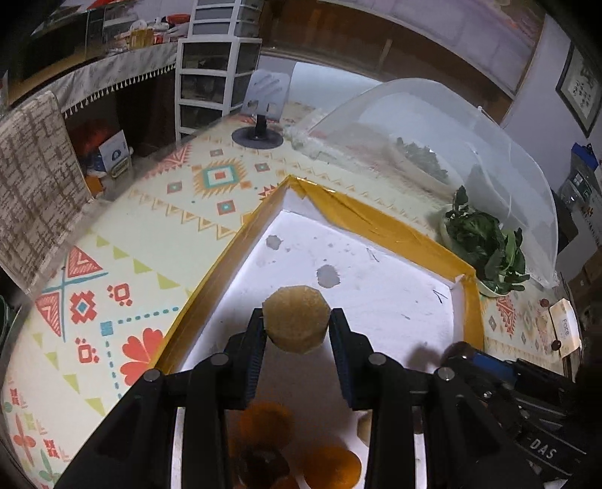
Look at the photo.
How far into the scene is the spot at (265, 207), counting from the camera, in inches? 7.3 in
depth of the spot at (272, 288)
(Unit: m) 0.182 m
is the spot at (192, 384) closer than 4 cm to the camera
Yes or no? No
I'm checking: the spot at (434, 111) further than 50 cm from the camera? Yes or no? No
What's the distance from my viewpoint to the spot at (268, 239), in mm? 210 mm
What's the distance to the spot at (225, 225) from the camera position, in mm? 212 mm
